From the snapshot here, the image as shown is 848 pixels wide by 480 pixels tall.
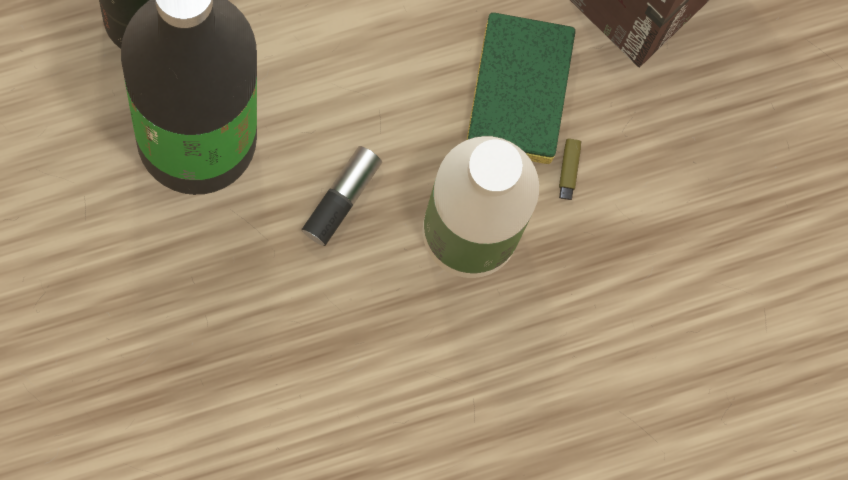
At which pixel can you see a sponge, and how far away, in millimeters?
(522,83), 1604 millimeters

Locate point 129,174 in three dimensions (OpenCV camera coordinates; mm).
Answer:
(-185, -41, 1601)

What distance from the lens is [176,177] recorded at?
1.562 metres

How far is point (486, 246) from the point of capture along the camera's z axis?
59.34 inches

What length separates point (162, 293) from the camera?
5.204ft

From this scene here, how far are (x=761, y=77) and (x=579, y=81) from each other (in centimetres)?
11.8

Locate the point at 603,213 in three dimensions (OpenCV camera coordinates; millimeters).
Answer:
(114, -17, 1615)

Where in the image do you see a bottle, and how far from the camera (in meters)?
[192,92], 1.400 meters

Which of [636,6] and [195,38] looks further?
[636,6]

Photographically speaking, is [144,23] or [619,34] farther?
[619,34]

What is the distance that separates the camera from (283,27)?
1.627 meters

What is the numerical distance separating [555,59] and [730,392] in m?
0.236

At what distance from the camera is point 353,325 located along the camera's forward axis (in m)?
1.590

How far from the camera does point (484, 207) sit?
4.798 feet

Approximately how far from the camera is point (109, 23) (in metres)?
1.574

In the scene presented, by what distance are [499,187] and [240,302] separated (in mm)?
229

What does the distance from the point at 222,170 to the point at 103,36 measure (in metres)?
0.134

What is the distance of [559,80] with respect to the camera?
5.269ft

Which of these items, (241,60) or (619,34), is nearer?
(241,60)
